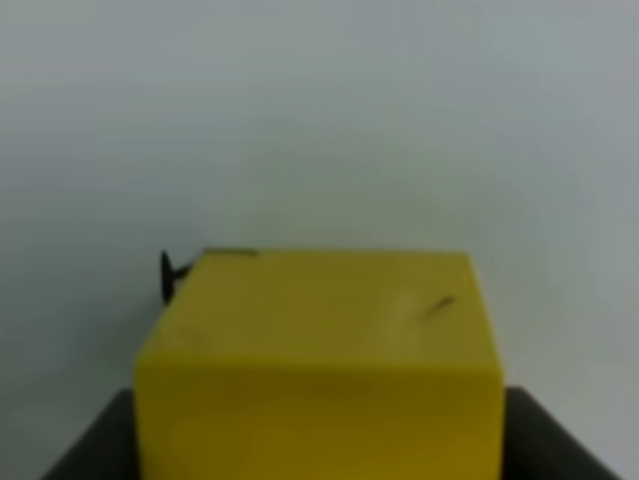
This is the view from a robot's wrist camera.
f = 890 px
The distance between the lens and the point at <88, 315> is 6.0 in.
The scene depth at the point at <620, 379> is 6.1 in.
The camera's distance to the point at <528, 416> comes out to 4.1 in.
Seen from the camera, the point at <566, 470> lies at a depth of 3.6 in.
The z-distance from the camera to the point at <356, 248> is 5.9 in.
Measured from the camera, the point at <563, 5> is 5.5 in away.
